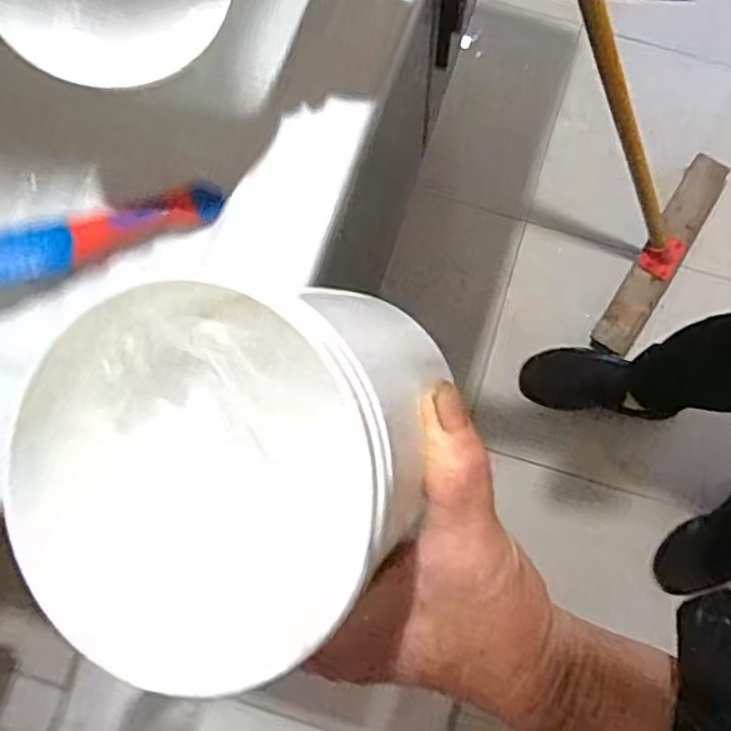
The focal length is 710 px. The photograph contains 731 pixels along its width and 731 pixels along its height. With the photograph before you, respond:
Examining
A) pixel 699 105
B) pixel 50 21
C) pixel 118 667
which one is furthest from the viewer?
pixel 699 105

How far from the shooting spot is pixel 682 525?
1096mm

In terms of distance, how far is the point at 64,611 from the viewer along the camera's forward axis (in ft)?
0.70

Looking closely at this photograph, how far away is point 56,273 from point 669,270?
0.90 meters

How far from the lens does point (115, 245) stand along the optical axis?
44.2cm

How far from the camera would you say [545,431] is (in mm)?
1126

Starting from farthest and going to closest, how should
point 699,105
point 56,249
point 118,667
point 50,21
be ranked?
point 699,105, point 56,249, point 50,21, point 118,667

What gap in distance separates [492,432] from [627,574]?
0.979 ft

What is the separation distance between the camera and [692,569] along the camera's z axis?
3.573ft

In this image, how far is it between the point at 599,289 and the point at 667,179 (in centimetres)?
22.3

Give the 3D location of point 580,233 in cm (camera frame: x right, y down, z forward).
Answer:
(35.0, -21.6, 111.1)

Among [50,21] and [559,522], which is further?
[559,522]

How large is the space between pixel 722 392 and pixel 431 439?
70.6cm

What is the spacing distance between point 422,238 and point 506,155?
0.625 ft

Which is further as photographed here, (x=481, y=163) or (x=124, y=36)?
(x=481, y=163)

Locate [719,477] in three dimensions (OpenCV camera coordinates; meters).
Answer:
(0.544, 0.171, 1.072)

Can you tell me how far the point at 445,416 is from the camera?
0.24 meters

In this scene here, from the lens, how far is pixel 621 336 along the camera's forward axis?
1.07 metres

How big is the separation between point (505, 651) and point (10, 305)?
357 mm

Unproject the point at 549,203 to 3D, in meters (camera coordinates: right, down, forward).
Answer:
(0.300, -0.265, 1.113)

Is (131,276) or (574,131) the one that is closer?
(131,276)

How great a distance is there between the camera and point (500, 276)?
3.735 feet

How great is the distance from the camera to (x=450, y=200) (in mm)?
1126
